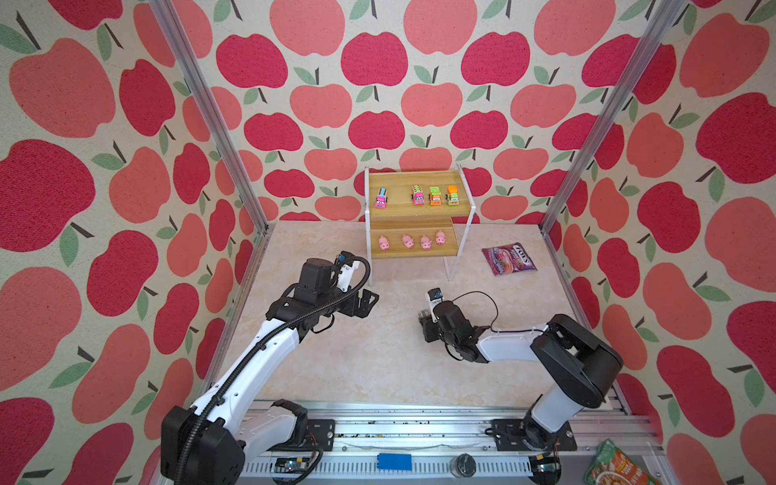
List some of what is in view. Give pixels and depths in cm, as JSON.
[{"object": "orange green toy truck", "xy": [452, 195], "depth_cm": 80.8}, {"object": "green toy car", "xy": [435, 199], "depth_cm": 80.8}, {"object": "pink square toy", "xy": [408, 241], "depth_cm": 93.4}, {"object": "wooden two-tier shelf", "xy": [408, 214], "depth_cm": 80.1}, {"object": "pink teal toy car", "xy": [381, 202], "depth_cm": 79.9}, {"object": "purple candy bag", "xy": [508, 258], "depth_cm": 108.9}]
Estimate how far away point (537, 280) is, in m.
1.069
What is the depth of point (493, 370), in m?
0.866
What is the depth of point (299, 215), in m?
1.241
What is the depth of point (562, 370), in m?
0.470
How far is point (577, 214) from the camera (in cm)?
107.2
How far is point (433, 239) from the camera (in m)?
0.961
